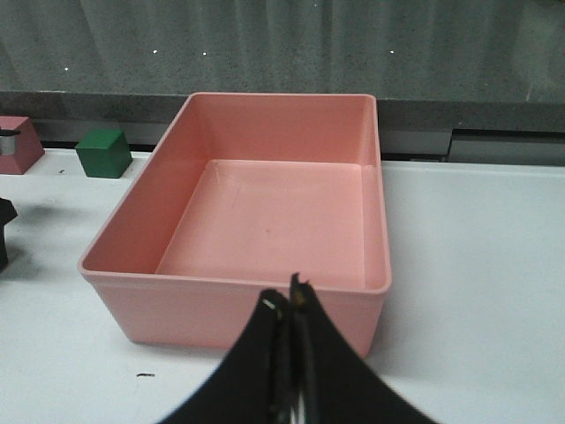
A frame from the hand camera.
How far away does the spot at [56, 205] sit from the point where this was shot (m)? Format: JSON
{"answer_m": 0.570}
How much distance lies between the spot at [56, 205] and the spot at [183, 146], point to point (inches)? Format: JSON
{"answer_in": 7.5}
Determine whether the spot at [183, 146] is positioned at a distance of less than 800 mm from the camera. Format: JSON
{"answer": true}
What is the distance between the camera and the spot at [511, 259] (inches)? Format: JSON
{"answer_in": 18.2}
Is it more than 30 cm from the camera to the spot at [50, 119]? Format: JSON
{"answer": true}
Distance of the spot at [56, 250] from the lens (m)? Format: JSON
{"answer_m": 0.505}
